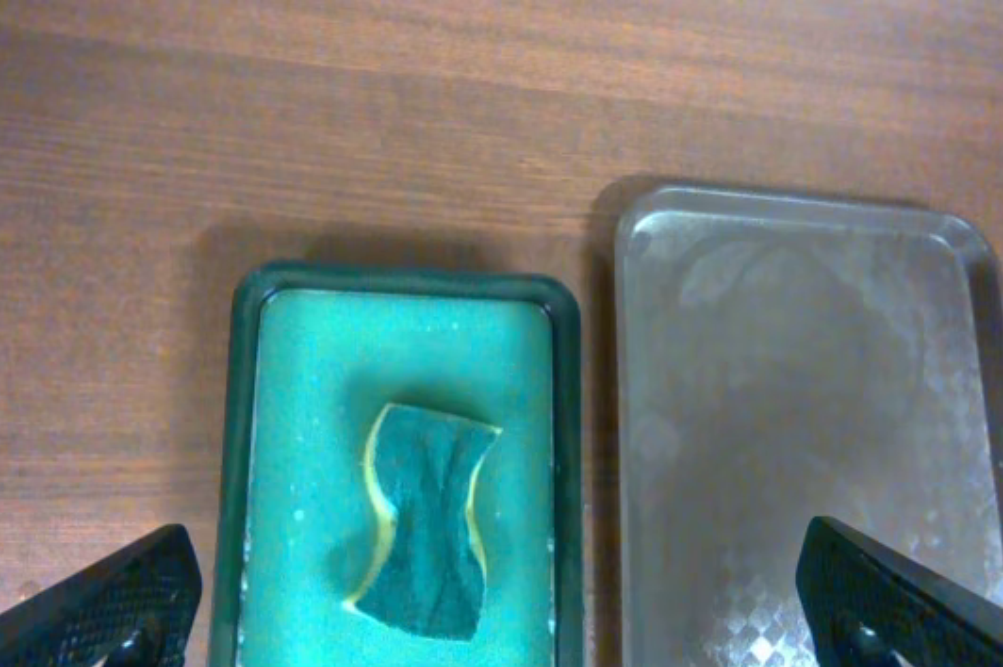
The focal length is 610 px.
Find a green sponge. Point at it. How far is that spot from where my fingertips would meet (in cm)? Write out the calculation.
Where the fingertips would meet: pixel (497, 557), depth: about 9.5 cm
Green sponge: pixel (419, 594), depth: about 31.8 cm
Forward = object depth - fingertip depth = 31.8 - 9.5 = 22.3 cm
Right of the fingertips: about -4.3 cm
Down from the fingertips: about 9.8 cm
Straight-line distance = sqrt(forward^2 + right^2 + down^2) = sqrt(22.3^2 + (-4.3)^2 + 9.8^2) = 24.7 cm
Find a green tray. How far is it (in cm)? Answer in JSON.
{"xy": [281, 276], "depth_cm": 34.1}
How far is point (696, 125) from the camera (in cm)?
44.4
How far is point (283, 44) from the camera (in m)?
0.394
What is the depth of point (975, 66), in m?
0.510
